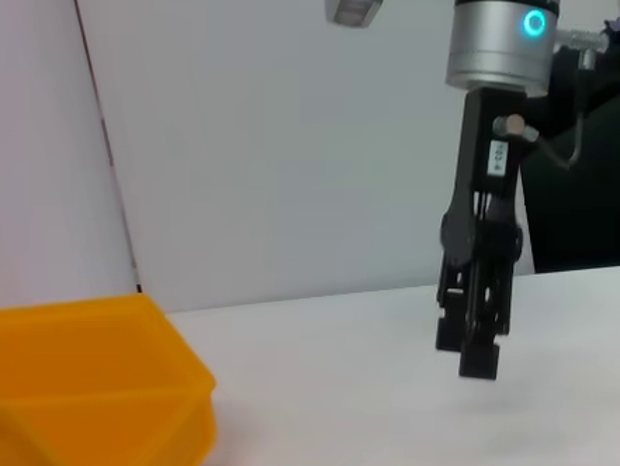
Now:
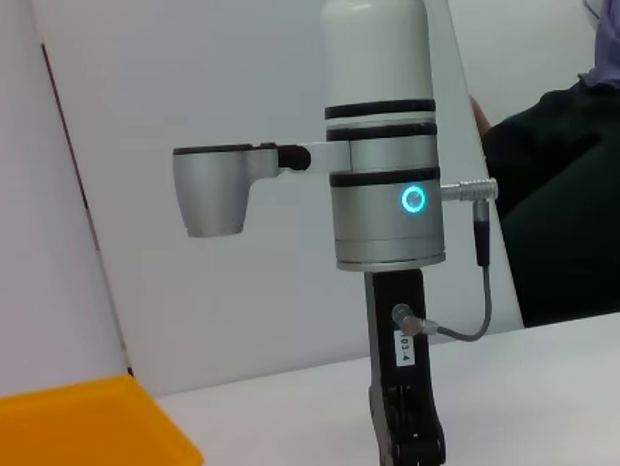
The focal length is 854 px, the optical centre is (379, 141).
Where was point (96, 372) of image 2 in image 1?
[105, 288]
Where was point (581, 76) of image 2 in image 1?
[608, 23]
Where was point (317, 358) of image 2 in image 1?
[326, 288]
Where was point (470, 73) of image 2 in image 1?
hidden
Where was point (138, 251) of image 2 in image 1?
[152, 171]
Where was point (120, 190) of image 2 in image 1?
[136, 108]
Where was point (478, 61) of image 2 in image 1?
out of view
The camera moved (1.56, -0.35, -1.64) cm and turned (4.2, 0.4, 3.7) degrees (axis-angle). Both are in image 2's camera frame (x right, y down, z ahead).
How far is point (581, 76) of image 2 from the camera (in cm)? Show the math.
Same point in image 1: (608, 23)
Lens distortion: small
Corrected for the turn = (608, 23) rotated by (-4.2, -0.4, -3.7) degrees = (594, 72)
Parallax in x = 594 - 581 = 13 px
Pixels from centre = 594 - 379 = 215 px
Depth = (focal length × move right - pixels from centre × move ahead) / parallax = (854 × 1.56 - 215 × (-1.64)) / 13 = (1332.24 - (-352.6)) / 13 = 1684.84 / 13 = 129.6 cm
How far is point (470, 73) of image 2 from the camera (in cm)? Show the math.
Same point in image 1: hidden, so can't triangulate
Depth ≈ 215.0 cm
